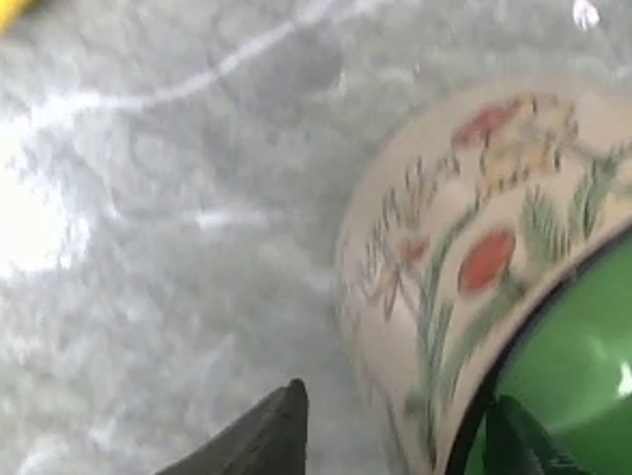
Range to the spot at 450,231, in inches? 5.5 in
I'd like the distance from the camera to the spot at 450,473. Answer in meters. 0.113 m
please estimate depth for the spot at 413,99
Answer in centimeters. 20.5 cm
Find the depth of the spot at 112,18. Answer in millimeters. 193 mm
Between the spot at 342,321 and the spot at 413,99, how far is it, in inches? 2.2 in
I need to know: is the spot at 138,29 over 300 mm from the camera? no
